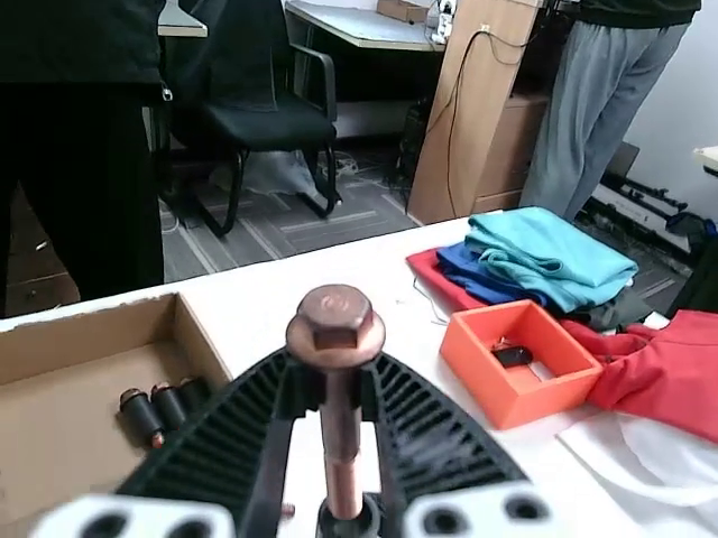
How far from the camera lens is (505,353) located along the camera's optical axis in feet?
1.649

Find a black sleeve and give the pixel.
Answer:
(344,520)

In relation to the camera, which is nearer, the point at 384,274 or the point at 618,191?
the point at 384,274

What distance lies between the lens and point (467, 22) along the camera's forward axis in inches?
70.39

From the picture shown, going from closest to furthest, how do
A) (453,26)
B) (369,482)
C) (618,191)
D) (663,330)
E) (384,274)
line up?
(369,482)
(663,330)
(384,274)
(453,26)
(618,191)

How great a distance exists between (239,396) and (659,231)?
2.645m

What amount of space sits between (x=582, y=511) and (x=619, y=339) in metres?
0.163

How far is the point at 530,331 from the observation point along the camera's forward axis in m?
0.521

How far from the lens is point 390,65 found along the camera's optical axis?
2455 mm

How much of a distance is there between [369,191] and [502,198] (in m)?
0.598

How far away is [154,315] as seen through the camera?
0.435m

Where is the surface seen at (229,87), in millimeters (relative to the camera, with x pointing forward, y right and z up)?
(1804, -462, 640)

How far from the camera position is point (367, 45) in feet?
5.861

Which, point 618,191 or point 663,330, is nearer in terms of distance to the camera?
point 663,330

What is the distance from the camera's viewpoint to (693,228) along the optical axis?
222.0 centimetres

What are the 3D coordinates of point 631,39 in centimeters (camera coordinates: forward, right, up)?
(153.8, 82.3, 69.3)

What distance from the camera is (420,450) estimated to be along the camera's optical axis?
0.306ft

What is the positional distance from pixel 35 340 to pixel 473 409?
0.362m
